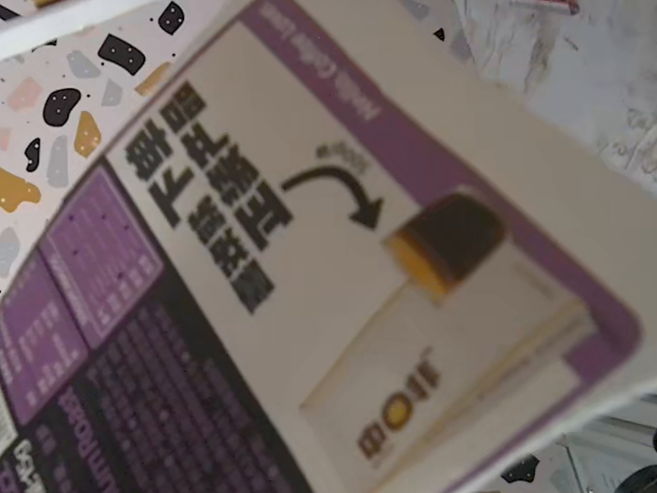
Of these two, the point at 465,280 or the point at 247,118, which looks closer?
the point at 465,280

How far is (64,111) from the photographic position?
23.96 inches

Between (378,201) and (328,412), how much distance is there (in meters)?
0.027

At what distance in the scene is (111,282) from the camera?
0.097 meters

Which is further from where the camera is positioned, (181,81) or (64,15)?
(64,15)

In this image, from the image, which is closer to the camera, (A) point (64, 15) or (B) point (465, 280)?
(B) point (465, 280)

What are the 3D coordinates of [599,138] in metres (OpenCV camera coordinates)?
(0.195, -0.068, 0.502)

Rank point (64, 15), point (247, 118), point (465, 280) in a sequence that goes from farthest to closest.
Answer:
point (64, 15), point (247, 118), point (465, 280)

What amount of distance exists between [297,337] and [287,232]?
0.014 metres

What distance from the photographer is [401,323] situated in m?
0.077

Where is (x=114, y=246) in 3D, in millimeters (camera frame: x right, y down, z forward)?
(-36, 0, 99)

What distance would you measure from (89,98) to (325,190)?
1.944 feet

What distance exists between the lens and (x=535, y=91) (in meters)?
0.555

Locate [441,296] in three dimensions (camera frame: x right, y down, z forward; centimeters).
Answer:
(1.3, 0.6, 7.6)

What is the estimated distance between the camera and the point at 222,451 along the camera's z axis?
0.079m

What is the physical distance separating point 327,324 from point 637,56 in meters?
0.433

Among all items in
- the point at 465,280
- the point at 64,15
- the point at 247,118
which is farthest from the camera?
the point at 64,15

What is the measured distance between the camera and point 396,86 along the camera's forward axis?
3.53 inches

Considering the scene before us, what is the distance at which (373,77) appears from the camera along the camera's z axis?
0.301ft

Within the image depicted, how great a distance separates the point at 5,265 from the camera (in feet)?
1.917

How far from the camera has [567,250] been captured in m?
0.074

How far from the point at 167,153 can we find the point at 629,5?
42.1 centimetres
